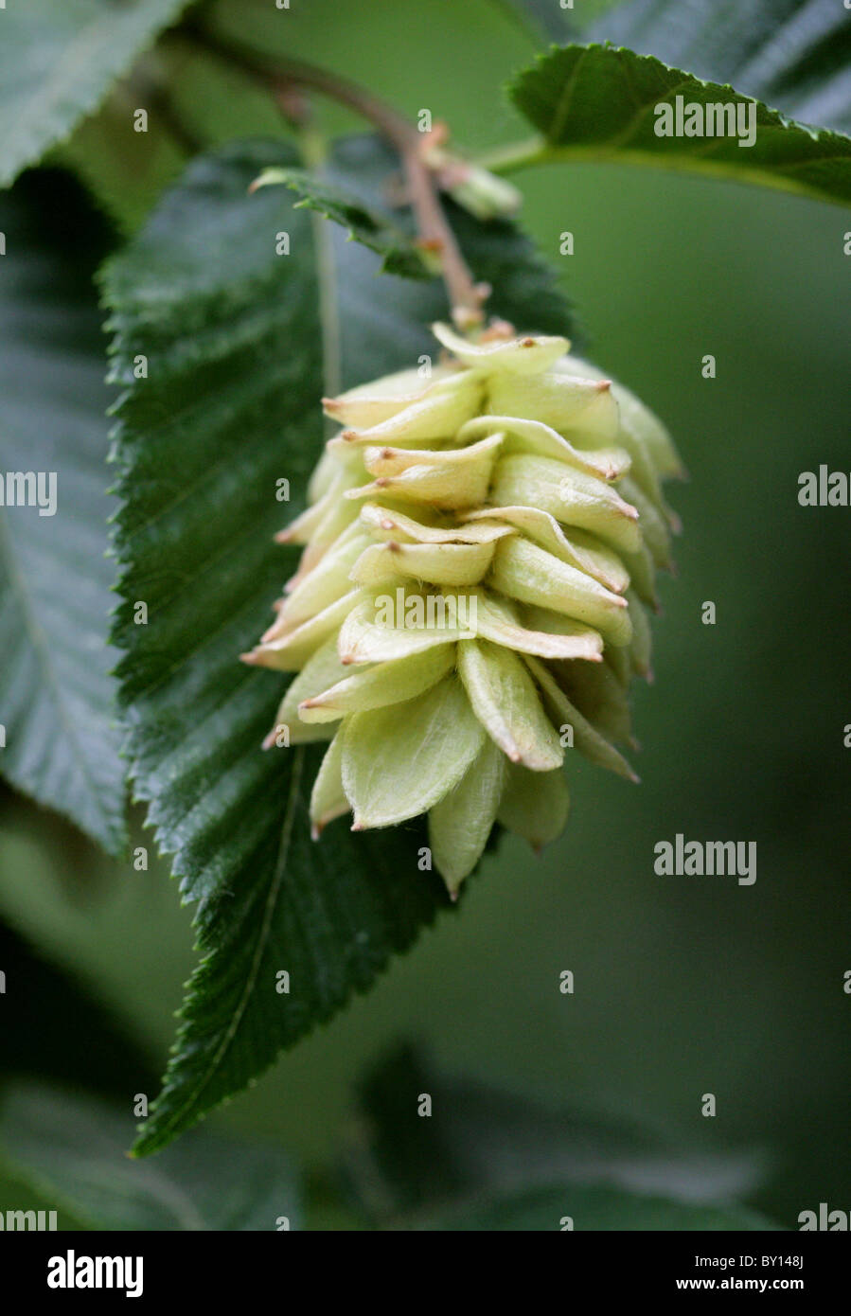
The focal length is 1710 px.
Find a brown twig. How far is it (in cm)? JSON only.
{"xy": [396, 137], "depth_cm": 16.5}
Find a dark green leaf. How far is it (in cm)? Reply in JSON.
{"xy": [232, 582], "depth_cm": 14.5}
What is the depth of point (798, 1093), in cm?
23.8
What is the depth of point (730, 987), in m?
0.24
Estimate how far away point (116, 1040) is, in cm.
20.1
